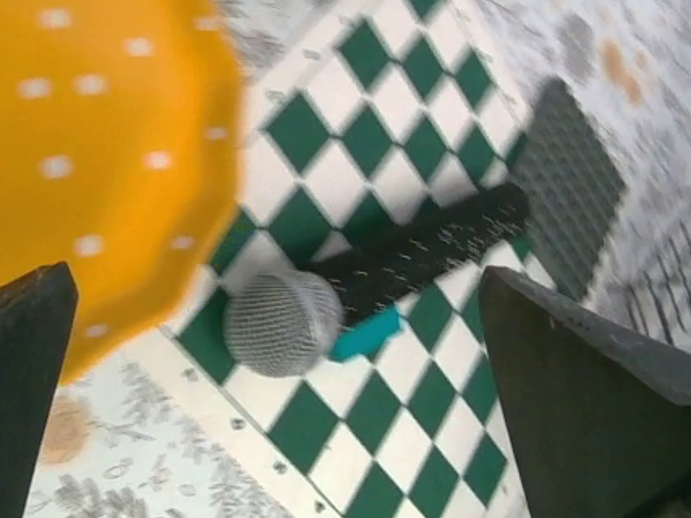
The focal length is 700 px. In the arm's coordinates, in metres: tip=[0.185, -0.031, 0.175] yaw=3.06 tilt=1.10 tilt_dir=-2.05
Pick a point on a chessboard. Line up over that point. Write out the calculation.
Chessboard: at (387, 112)
Going straight down, the gripper lands at: (21, 268)
Gap right in the image ≈ 0.216 m
Gap up in the image ≈ 0.094 m
Image right, in the arm's axes = (cos(yaw), sin(yaw)) = (cos(3.06), sin(3.06)) = (-0.997, 0.082)
Image up, in the arm's axes = (-sin(yaw), cos(yaw)) = (-0.082, -0.997)
Move = gap right * image right + gap up * image up = 0.216 * (-0.997, 0.082) + 0.094 * (-0.082, -0.997) = (-0.223, -0.076) m
Target = tip + move = (0.185, -0.031) + (-0.223, -0.076) = (-0.038, -0.107) m
Distance to move = sqrt((-0.223)^2 + (-0.076)^2) = 0.236 m
Already lined up (within 0.02 m)? 0.236 >= 0.02, so no
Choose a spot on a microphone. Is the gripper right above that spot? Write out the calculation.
Microphone: at (301, 306)
Going straight down, the gripper lands at: (21, 268)
Gap right in the image ≈ 0.110 m
Gap up in the image ≈ -0.017 m
Image right, in the arm's axes = (cos(yaw), sin(yaw)) = (cos(3.06), sin(3.06)) = (-0.997, 0.082)
Image up, in the arm's axes = (-sin(yaw), cos(yaw)) = (-0.082, -0.997)
Move = gap right * image right + gap up * image up = 0.110 * (-0.997, 0.082) + (-0.017) * (-0.082, -0.997) = (-0.108, 0.026) m
Target = tip + move = (0.185, -0.031) + (-0.108, 0.026) = (0.077, -0.005) m
Distance to move = sqrt((-0.108)^2 + 0.026^2) = 0.111 m
Lined up (within 0.02 m)? 0.111 >= 0.02, so no
